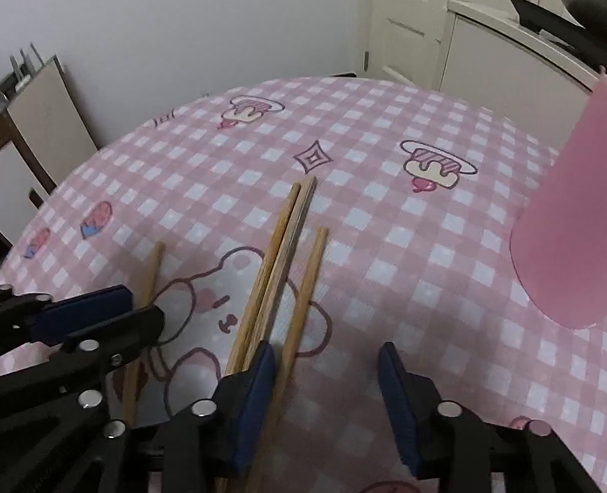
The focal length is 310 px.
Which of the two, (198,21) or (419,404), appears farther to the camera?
(198,21)

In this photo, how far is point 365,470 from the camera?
0.093 metres

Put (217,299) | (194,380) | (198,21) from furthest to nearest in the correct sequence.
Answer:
(198,21), (217,299), (194,380)

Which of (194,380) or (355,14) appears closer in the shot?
(194,380)

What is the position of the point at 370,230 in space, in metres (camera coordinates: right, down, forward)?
(0.034, -0.008, 0.157)

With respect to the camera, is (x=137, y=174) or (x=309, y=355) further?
(x=137, y=174)

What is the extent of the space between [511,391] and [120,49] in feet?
4.956

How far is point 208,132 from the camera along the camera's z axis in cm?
22.1

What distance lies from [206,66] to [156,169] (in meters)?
1.312

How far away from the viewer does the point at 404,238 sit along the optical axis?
153mm

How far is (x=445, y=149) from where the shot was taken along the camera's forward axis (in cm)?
19.4

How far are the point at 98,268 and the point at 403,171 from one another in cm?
19.2

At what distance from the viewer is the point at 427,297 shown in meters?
0.133

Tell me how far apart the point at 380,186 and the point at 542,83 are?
319 millimetres

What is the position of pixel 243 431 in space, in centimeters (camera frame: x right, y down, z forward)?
(-1.7, 4.9, 7.1)

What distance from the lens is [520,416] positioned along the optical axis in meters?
0.096

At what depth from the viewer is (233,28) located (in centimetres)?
111.0

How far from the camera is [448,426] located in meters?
0.063

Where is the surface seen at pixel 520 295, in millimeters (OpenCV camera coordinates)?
(109, 23, 129)

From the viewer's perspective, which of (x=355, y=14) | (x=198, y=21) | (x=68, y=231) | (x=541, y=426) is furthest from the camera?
(x=355, y=14)

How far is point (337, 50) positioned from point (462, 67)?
123.4 centimetres

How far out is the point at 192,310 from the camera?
13.7 centimetres

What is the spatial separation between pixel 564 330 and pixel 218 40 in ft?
4.883
